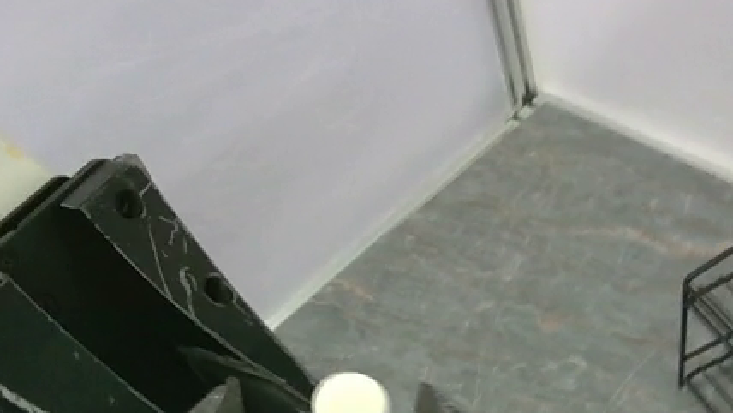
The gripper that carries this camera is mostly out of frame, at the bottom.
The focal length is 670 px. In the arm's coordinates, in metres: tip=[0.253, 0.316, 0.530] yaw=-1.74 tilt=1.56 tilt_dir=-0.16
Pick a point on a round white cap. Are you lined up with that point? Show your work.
Round white cap: at (351, 407)
Where the gripper would land, going straight down: (330, 399)
Error right in the image ≈ 0.007 m
Error up in the image ≈ -0.006 m
Image right, in the arm's axes = (cos(yaw), sin(yaw)) = (cos(-1.74), sin(-1.74)) = (-0.168, -0.986)
Image up, in the arm's axes = (-sin(yaw), cos(yaw)) = (0.986, -0.168)
Move = error right × image right + error up × image up = 0.007 × (-0.168, -0.986) + (-0.006) × (0.986, -0.168) = (-0.007, -0.006) m
New position = tip + move = (0.253, 0.316) + (-0.007, -0.006) = (0.246, 0.310) m
Length of the move = √((-0.007)² + (-0.006)²) = 0.009 m
Lined up (within 0.02 m)? 0.009 < 0.02, so yes
